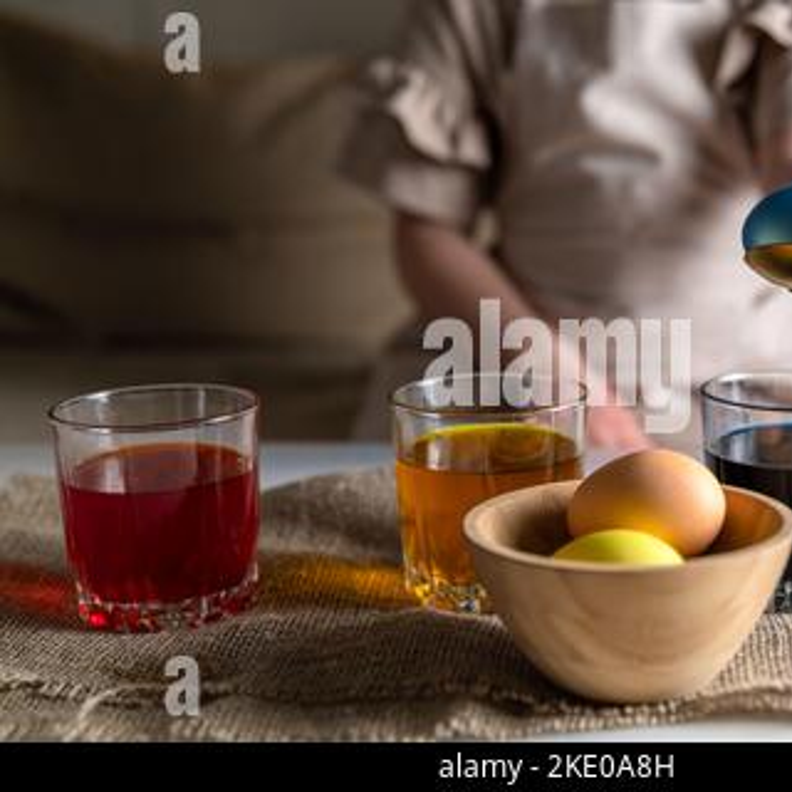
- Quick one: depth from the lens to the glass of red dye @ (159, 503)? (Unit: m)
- The glass of red dye @ (159, 503) sits about 0.897 m away.
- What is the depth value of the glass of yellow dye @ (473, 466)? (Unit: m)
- 0.932 m, roughly.
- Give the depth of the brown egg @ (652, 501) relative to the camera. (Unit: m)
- Somewhere near 0.840 m.
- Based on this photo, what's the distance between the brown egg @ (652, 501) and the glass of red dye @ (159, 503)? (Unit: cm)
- Around 19.7 cm.
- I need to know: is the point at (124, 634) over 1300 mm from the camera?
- No.
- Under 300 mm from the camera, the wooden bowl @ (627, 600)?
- No.
